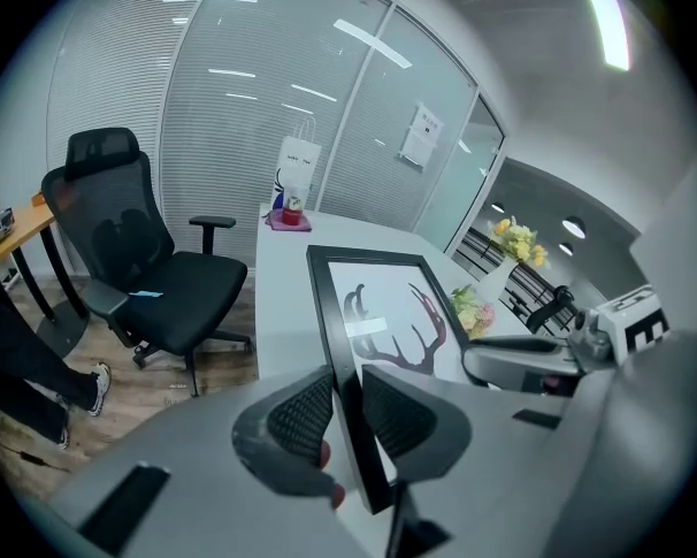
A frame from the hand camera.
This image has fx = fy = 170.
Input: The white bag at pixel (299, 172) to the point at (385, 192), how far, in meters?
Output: 1.03 m
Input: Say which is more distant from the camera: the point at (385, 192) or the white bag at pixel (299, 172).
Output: the point at (385, 192)
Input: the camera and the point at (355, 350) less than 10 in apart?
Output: yes
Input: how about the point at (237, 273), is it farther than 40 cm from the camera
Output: yes
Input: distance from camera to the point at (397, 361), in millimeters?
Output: 123 mm
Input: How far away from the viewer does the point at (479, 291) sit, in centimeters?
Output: 63 cm
